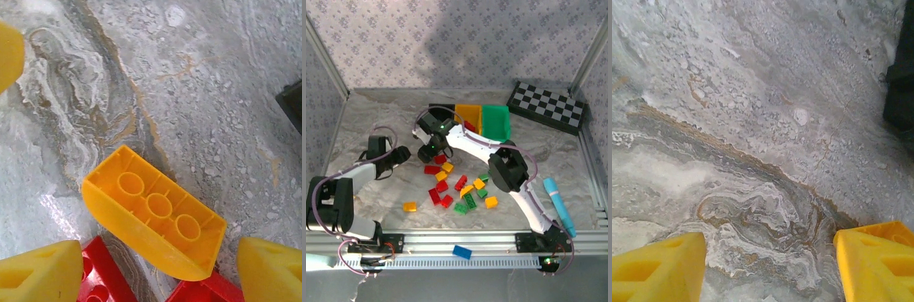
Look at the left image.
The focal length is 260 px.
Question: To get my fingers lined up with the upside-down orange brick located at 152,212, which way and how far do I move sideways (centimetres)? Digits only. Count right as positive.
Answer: -0.3

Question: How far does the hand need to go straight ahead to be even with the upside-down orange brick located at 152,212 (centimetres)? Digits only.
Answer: 2.6

